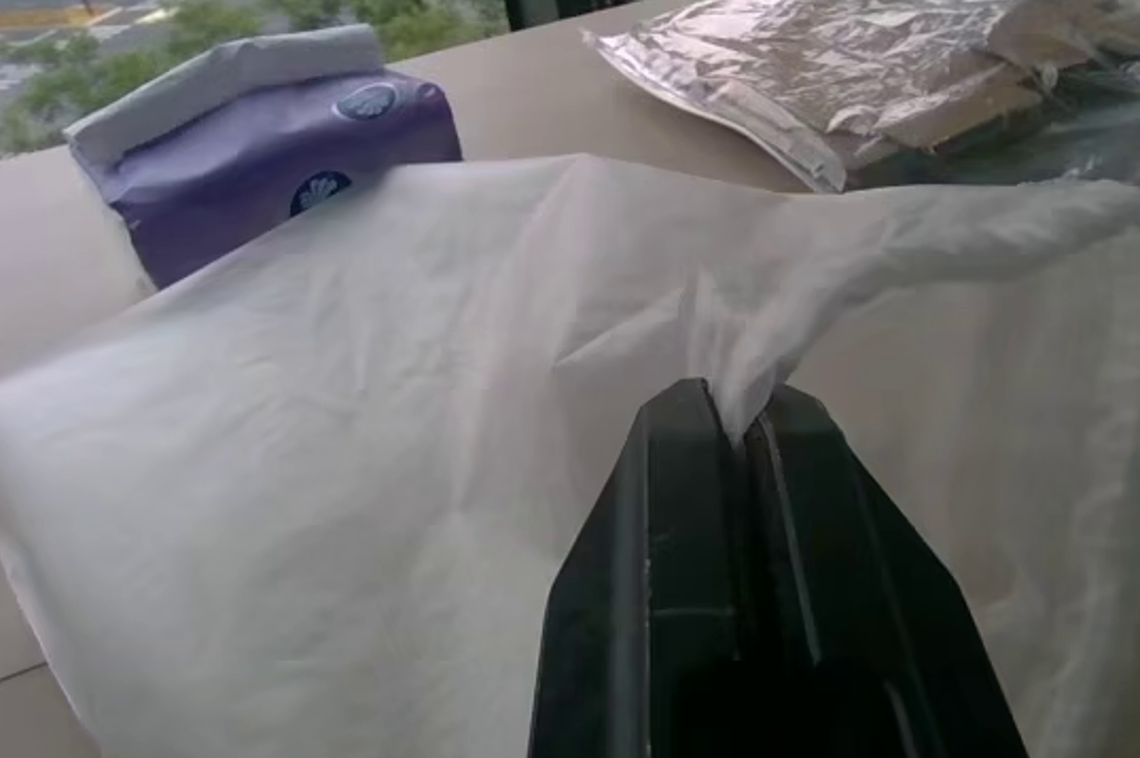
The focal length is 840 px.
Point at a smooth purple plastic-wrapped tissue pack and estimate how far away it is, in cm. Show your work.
Pixel: (255, 136)
Endpoints: (106, 203), (406, 74)
Apparent span = sqrt((406 - 106)^2 + (203 - 74)^2) = 327 px
Physical span: about 11.7 cm
Distance = focal length * physical span / apparent span = 840 * 11.7 / 327 = 30.1 cm
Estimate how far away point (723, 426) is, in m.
0.079
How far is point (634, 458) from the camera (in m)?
0.074
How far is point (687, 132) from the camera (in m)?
0.404
